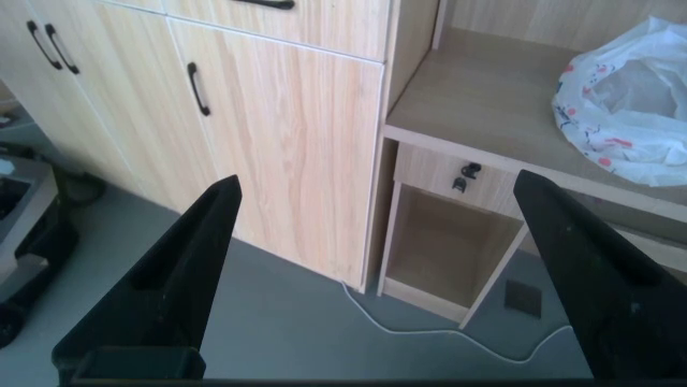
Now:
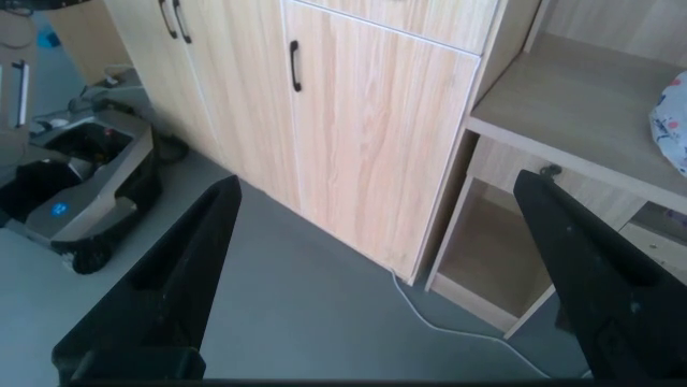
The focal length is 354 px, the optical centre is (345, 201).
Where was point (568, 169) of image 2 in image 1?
[486, 166]
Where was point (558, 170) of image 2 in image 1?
[478, 168]
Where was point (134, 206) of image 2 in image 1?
[45, 262]
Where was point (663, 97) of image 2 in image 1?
[561, 84]
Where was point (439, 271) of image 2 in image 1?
[387, 276]
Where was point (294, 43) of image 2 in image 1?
[192, 65]
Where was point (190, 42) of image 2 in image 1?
[78, 72]
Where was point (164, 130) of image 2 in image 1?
[74, 168]
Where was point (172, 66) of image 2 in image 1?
[64, 99]
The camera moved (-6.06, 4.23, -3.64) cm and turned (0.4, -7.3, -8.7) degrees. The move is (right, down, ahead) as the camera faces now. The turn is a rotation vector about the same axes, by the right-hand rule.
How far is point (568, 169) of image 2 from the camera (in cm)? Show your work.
Match in image 1: (486, 166)
Lens distortion: small
Corrected for the turn = (486, 166) rotated by (-0.4, 7.3, 8.7) degrees = (545, 193)
Parallax in y = 193 - 169 = 24 px
Pixels from centre = 193 - 201 = -8 px
Depth = (focal length × move down - pixels from centre × move ahead) / parallax = (354 × 4.23 - (-8) × (-3.64)) / 24 = (1497.42 - 29.12) / 24 = 1468.3 / 24 = 61.2 cm
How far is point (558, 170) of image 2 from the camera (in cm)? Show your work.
Match in image 1: (478, 168)
Lens distortion: small
Corrected for the turn = (478, 168) rotated by (-0.4, 7.3, 8.7) degrees = (536, 194)
Parallax in y = 194 - 170 = 24 px
Pixels from centre = 194 - 201 = -7 px
Depth = (focal length × move down - pixels from centre × move ahead) / parallax = (354 × 4.23 - (-7) × (-3.64)) / 24 = (1497.42 - 25.48) / 24 = 1471.94 / 24 = 61.3 cm
